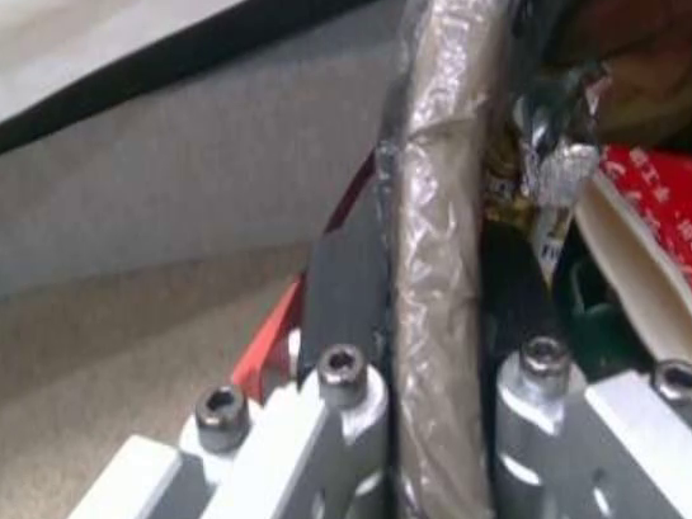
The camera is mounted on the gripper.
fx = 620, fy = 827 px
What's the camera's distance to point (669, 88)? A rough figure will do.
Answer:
22cm
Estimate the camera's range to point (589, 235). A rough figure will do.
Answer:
22cm
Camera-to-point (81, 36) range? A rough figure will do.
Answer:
28cm
